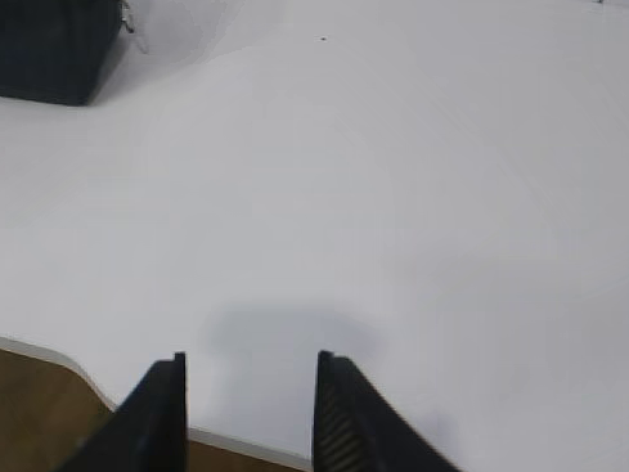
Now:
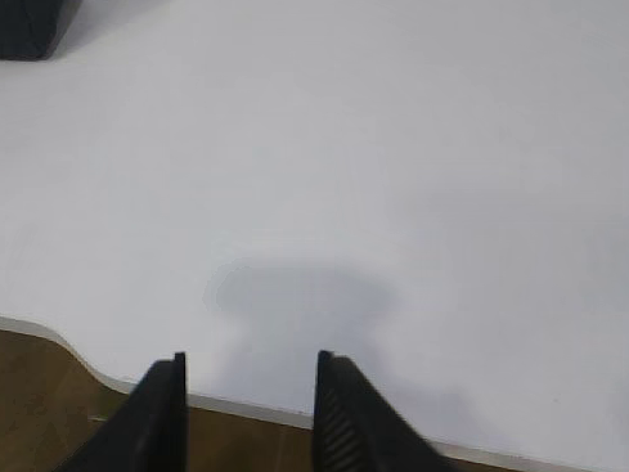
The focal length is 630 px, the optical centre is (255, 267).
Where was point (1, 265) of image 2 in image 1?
[28, 291]
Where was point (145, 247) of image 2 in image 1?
[162, 286]
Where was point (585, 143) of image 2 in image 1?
[574, 226]
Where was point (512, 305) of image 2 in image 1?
[496, 370]
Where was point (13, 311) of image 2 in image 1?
[35, 335]
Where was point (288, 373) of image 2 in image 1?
[284, 415]
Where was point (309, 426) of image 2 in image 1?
[299, 466]
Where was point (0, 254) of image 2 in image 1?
[28, 280]
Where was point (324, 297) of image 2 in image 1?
[323, 347]
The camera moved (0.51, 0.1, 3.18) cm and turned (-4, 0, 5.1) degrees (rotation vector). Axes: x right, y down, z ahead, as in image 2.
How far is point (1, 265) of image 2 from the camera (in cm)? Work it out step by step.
In image 1: (28, 291)
Lens distortion: small
Without the rotation = (28, 291) rotated by (4, 0, -5.1) degrees = (29, 267)
Parallax in x = 29 - 1 = 28 px
Pixels from centre = 29 - 255 = -226 px
Depth = (focal length * move right - pixels from centre * move ahead) / parallax = (630 * 0.51 - (-226) * 3.18) / 28 = (321.3 - (-718.68)) / 28 = 1039.98 / 28 = 37.1 cm
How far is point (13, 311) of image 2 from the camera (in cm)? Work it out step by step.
In image 1: (35, 335)
Lens distortion: small
Without the rotation = (35, 335) rotated by (4, 0, -5.1) degrees = (41, 310)
Parallax in x = 41 - 13 = 28 px
Pixels from centre = 41 - 255 = -214 px
Depth = (focal length * move right - pixels from centre * move ahead) / parallax = (630 * 0.51 - (-214) * 3.18) / 28 = (321.3 - (-680.52)) / 28 = 1001.82 / 28 = 35.8 cm
